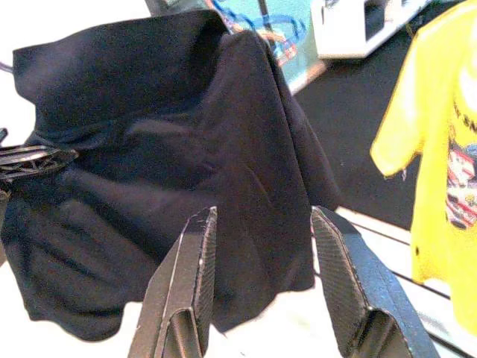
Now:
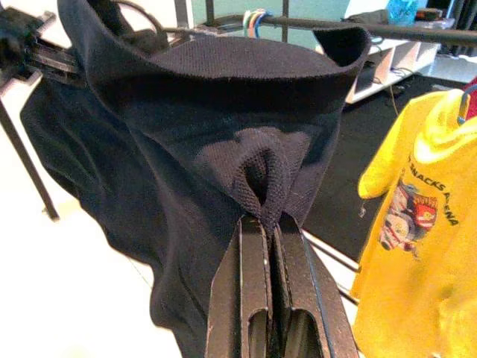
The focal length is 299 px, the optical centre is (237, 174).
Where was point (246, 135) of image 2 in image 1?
moved
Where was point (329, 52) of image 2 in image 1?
moved
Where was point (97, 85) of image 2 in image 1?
moved
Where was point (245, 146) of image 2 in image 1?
moved
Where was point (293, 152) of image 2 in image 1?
moved
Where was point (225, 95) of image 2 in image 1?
moved
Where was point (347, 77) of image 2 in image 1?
moved
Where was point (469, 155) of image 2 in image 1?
out of view
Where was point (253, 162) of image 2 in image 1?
moved
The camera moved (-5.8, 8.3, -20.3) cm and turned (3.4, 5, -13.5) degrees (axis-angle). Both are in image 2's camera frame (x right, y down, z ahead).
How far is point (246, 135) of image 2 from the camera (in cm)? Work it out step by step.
Match in image 1: it moved, so can't triangulate
Estimated depth ≈ 10.7 cm
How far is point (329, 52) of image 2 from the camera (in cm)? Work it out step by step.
Match in image 1: it moved, so can't triangulate
Estimated depth ≈ 13.8 cm
